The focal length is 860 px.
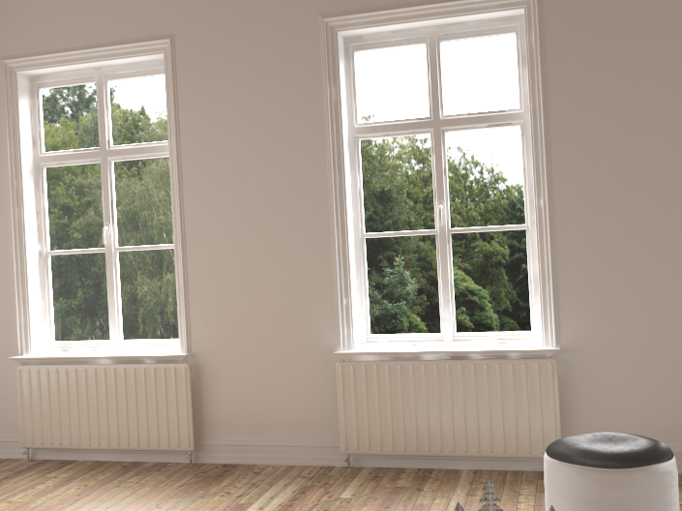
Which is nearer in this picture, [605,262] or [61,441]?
[605,262]

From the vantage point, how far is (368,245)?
5142 millimetres

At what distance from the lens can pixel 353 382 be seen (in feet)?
16.0

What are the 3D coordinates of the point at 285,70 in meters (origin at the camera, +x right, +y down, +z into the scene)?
(-0.32, -1.09, 5.02)

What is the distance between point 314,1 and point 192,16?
777mm

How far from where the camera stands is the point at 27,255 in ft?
18.2

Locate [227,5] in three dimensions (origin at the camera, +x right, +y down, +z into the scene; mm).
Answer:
(-678, -1498, 5096)

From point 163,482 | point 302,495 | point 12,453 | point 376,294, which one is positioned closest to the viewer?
point 302,495

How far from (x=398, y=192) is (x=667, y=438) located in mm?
1982

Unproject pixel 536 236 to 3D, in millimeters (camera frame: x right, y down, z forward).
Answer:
(1066, -104, 4724)

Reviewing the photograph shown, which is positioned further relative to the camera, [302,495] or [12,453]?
[12,453]

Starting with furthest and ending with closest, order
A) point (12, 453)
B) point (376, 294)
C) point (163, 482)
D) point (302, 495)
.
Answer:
1. point (12, 453)
2. point (376, 294)
3. point (163, 482)
4. point (302, 495)

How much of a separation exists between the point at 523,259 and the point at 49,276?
3085 millimetres

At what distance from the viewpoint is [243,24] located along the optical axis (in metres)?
5.07

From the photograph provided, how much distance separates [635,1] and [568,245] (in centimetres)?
132

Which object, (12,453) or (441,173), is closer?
(441,173)

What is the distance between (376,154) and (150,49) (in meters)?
1.55

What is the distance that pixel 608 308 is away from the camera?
461 cm

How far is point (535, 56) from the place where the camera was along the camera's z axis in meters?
4.67

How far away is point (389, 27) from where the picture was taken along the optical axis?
493 cm

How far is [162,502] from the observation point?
4430mm

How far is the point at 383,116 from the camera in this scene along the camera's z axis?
5092 mm

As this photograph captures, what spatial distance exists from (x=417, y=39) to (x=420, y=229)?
1.11 metres
